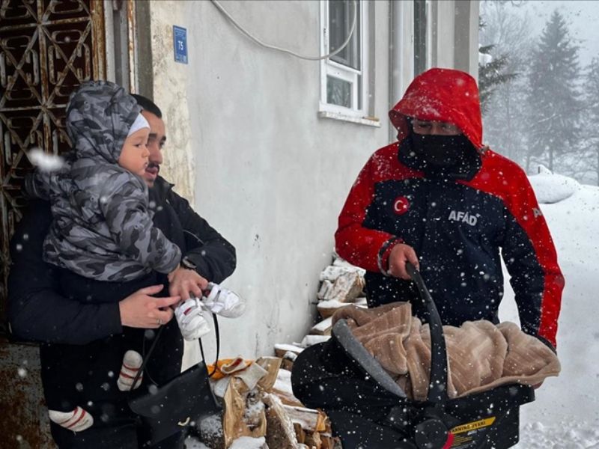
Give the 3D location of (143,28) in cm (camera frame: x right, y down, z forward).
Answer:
(-85, -107, 357)

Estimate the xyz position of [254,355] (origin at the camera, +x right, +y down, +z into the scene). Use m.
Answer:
(-0.35, 1.02, 5.15)

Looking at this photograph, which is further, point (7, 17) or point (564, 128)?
point (564, 128)

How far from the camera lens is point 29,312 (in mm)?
1974

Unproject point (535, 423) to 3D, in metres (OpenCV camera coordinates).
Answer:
(1.71, 1.44, 4.76)

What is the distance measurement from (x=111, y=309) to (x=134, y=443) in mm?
539

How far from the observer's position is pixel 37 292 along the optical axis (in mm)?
2010

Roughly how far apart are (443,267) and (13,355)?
7.92ft

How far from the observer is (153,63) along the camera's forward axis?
361 centimetres

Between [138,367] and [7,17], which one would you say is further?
[7,17]

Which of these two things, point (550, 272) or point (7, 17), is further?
point (7, 17)

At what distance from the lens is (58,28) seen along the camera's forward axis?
3.44m

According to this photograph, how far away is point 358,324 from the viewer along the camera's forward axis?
1951 millimetres

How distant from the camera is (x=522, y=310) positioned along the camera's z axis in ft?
7.57

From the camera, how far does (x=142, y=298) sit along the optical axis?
2.02 metres

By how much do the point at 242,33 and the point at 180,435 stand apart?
3.26m

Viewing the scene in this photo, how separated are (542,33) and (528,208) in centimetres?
5422

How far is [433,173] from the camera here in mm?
2381

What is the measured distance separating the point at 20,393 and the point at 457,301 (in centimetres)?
248

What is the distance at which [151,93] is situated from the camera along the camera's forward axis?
3646 mm

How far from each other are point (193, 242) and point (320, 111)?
4.05 m

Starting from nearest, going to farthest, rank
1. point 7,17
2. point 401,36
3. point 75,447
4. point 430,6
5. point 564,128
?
point 75,447, point 7,17, point 401,36, point 430,6, point 564,128

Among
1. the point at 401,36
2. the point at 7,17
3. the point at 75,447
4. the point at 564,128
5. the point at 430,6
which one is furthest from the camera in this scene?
the point at 564,128
